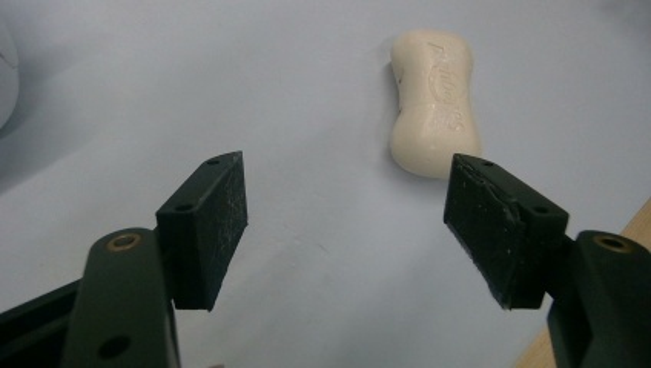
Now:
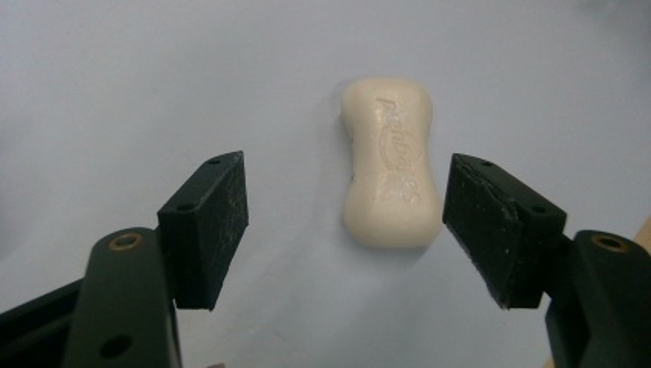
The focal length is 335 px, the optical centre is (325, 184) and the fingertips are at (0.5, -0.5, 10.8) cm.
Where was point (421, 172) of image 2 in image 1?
[465, 107]
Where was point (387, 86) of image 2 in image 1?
[436, 35]
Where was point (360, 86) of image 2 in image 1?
[411, 34]
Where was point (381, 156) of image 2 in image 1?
[430, 89]
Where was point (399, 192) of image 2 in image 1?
[446, 121]
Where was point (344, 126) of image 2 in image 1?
[392, 71]
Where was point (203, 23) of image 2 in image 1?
out of view
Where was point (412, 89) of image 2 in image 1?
[458, 40]
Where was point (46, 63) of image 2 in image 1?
out of view
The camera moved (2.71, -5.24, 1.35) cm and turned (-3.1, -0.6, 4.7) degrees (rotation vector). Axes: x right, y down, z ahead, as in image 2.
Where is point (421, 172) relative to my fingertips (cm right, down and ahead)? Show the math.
Match in image 1: (465, 107)
Lens distortion: small
Corrected for the turn = (465, 107) rotated by (3.1, 0.6, -4.7) degrees = (464, 76)
Disparity in y = 76 − 172 = -96 px
Pixels from centre = 76 − 184 = -108 px
Depth = (focal length × move down − pixels from centre × move ahead) / disparity = (335 × (-5.24) − (-108) × 1.35) / (-96) = (-1755.4 − (-145.8)) / (-96) = -1609.6 / (-96) = 16.8 cm
Right of the camera = (x − centre x) × depth / focal length = (421 − 325) × 16.8 / 335 = 4.8 cm
Down from the camera = (y − centre y) × depth / focal length = (172 − 184) × 16.8 / 335 = -0.6 cm
From the fingertips = (right, down, depth) − fingertips = (4.8, -0.6, 16.8) − (0.5, -0.5, 10.8) = (4.3, -0.1, 6.0) cm
Would closing now pinch that exact spot? no
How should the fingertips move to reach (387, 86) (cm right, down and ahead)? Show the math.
Match in image 1: (436, 35)
Lens distortion: small
Corrected for the turn = (436, 35) rotated by (3.1, 0.6, -4.7) degrees = (429, 3)
Disparity in y = 3 − 86 = -83 px
Pixels from centre = 3 − 184 = -181 px
Depth = (focal length × move down − pixels from centre × move ahead) / disparity = (335 × (-5.24) − (-181) × 1.35) / (-83) = (-1755.4 − (-244.35)) / (-83) = -1511.05 / (-83) = 18.2 cm
Right of the camera = (x − centre x) × depth / focal length = (387 − 325) × 18.2 / 335 = 3.4 cm
Down from the camera = (y − centre y) × depth / focal length = (86 − 184) × 18.2 / 335 = -5.3 cm
From the fingertips = (right, down, depth) − fingertips = (3.4, -5.3, 18.2) − (0.5, -0.5, 10.8) = (2.9, -4.8, 7.4) cm
Would closing now pinch that exact spot? no
